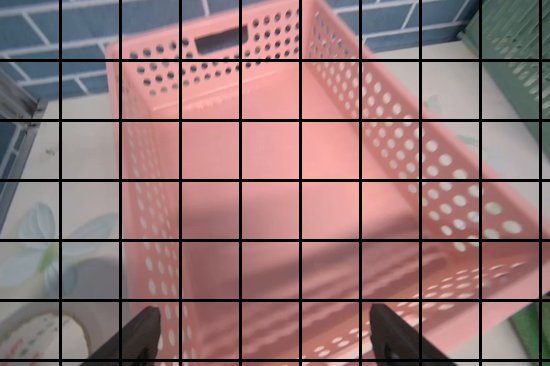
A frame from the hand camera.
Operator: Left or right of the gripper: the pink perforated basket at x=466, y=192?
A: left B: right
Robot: B
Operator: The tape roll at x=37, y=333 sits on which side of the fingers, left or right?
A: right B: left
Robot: B
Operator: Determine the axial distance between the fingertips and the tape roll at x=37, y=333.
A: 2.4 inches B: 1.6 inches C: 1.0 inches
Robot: B
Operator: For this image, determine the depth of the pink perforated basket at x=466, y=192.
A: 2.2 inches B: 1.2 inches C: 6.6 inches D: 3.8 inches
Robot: C
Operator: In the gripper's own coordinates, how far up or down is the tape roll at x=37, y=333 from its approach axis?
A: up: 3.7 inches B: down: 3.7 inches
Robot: B
